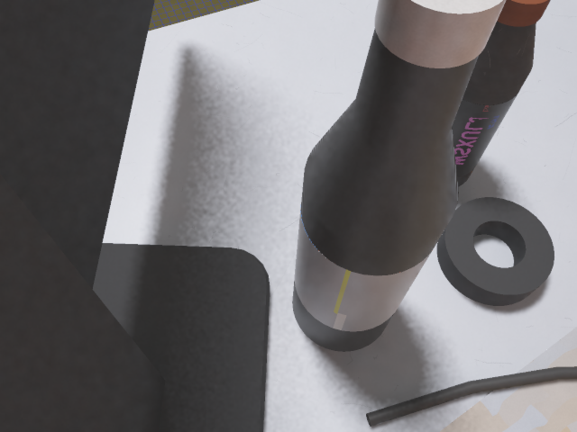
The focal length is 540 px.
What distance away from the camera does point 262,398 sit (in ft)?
0.965

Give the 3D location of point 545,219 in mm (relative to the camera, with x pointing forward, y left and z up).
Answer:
(363, -172, -2)

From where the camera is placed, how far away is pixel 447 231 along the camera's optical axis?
335 millimetres

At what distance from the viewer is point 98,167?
25.5 cm

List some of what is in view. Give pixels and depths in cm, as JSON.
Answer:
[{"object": "bottle", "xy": [386, 171], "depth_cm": 17.3}]

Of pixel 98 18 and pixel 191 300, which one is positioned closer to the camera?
pixel 98 18

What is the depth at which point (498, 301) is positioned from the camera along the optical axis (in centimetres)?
32.5

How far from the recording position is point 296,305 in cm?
30.8

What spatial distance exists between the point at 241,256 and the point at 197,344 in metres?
0.059

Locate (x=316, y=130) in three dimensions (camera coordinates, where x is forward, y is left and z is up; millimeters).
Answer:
(394, -21, 62)

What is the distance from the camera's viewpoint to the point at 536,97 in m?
0.415

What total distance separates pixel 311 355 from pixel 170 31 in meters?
0.283

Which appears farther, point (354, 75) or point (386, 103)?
point (354, 75)

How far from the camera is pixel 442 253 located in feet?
1.108

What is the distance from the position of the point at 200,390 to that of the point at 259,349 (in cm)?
3.8

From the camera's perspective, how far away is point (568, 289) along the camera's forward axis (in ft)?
1.113

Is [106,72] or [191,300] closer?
[106,72]

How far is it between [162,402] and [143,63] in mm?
259
